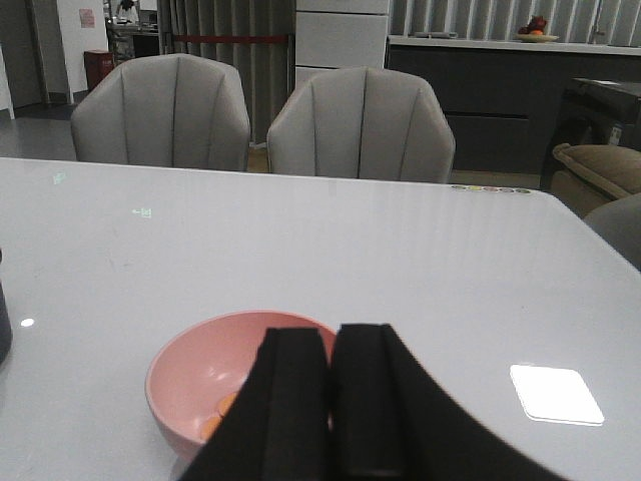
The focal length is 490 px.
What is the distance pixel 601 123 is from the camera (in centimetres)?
170.8

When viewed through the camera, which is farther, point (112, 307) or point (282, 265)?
point (282, 265)

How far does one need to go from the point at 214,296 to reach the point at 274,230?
18.5 centimetres

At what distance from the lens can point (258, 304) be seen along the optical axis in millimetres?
503

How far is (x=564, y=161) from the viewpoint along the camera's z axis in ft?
5.070

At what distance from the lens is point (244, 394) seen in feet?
0.284

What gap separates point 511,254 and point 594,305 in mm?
128

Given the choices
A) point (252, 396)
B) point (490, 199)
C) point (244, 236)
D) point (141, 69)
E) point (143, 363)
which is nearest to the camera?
point (252, 396)

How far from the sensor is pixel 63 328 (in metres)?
0.451

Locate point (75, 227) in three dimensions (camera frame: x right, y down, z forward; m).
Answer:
(-0.321, -0.001, 0.659)

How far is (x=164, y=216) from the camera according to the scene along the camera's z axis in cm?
70.9

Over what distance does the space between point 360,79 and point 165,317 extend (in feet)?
3.329

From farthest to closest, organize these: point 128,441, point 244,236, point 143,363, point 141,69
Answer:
1. point 141,69
2. point 244,236
3. point 143,363
4. point 128,441

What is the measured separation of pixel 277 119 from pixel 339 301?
32.31 inches

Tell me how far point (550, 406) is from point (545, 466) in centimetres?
6.4

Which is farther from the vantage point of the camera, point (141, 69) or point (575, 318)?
point (141, 69)

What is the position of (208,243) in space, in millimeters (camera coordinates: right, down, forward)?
(-140, 18, 633)

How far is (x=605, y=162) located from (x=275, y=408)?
1556 mm

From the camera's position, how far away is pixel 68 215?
699 mm

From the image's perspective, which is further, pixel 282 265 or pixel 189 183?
pixel 189 183

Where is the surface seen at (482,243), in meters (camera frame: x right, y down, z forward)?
(0.222, 0.019, 0.668)

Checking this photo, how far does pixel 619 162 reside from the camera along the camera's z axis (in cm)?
136.0

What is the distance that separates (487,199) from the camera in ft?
2.746
